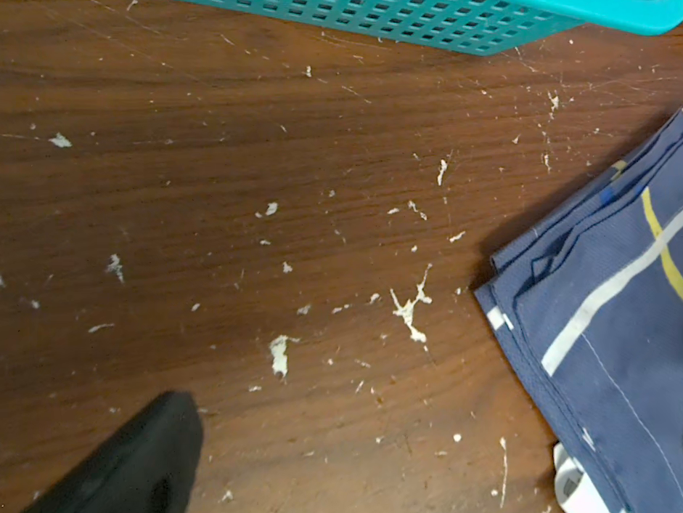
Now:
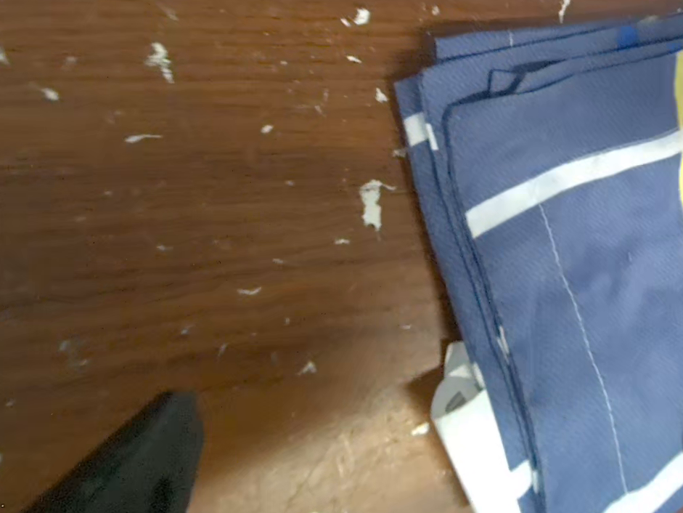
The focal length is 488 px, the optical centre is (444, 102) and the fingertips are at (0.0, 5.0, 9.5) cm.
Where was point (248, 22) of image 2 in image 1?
[182, 228]
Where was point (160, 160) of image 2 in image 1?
[113, 343]
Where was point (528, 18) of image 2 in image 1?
[414, 187]
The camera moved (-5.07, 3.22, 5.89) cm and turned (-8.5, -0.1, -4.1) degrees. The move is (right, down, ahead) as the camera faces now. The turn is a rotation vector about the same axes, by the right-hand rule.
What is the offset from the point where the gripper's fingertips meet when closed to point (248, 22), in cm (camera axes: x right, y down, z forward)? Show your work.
In image 1: (182, 228)
Lens distortion: small, but non-square pixels can throw off triangulation
Estimated depth ≈ 14.3 cm
Right of the camera ≈ -5.7 cm
Down from the camera ≈ -2.2 cm
From the fingertips = (right, down, depth) − fingertips = (-5.7, -2.2, 14.3) − (0.0, 5.0, 9.5) = (-5.7, -7.2, 4.8) cm
Between the fingers? no
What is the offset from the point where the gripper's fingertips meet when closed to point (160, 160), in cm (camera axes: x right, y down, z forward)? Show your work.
In image 1: (113, 343)
Lens distortion: small, but non-square pixels can throw off triangulation
Estimated depth ≈ 12.9 cm
Right of the camera = (x − centre x) × depth / focal length = (160 − 444) × 12.9 / 488 = -7.5 cm
Down from the camera = (y − centre y) × depth / focal length = (160 − 102) × 12.9 / 488 = 1.5 cm
From the fingertips = (right, down, depth) − fingertips = (-7.5, 1.5, 12.9) − (0.0, 5.0, 9.5) = (-7.5, -3.5, 3.4) cm
Between the fingers? no
